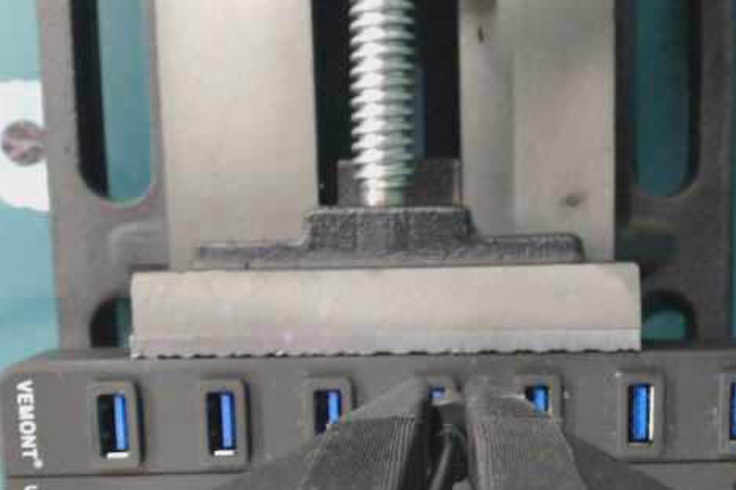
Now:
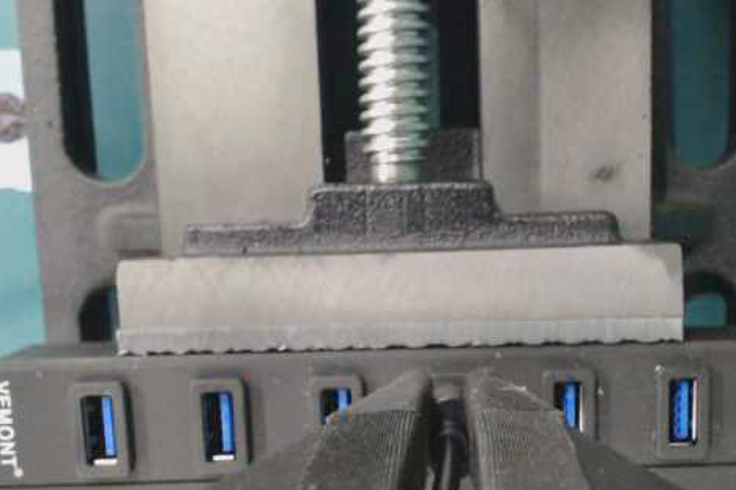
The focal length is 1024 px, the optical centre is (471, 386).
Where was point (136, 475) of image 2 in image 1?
[145, 466]
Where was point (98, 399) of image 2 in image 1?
[111, 398]
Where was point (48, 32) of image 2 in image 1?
[67, 66]
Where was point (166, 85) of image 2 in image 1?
[176, 116]
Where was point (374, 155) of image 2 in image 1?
[364, 181]
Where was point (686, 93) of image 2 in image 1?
[648, 129]
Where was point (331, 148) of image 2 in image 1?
[325, 175]
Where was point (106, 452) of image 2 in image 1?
[118, 446]
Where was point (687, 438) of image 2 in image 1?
[645, 439]
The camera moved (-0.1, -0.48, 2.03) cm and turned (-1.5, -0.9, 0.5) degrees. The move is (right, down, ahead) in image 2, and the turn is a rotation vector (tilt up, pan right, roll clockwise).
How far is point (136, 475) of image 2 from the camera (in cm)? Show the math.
In image 1: (145, 466)
Lens distortion: small
Without the rotation = (145, 466) rotated by (1.5, 0.9, -0.5) degrees = (164, 442)
Parallax in y = 442 − 475 = -33 px
Pixels from centre = 442 − 386 = 56 px
Depth = (focal length × move down − pixels from centre × move ahead) / parallax = (1024 × (-0.48) − 56 × 2.03) / (-33) = (-491.52 − 113.68) / (-33) = -605.2 / (-33) = 18.3 cm
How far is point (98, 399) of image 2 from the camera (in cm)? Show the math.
In image 1: (111, 398)
Lens distortion: small
Without the rotation = (111, 398) rotated by (1.5, 0.9, -0.5) degrees = (129, 374)
Parallax in x = 129 − 98 = 31 px
Pixels from centre = 129 − 471 = -342 px
Depth = (focal length × move right − pixels from centre × move ahead) / parallax = (1024 × (-0.1) − (-342) × 2.03) / 31 = (-102.4 − (-694.26)) / 31 = 591.86 / 31 = 19.1 cm
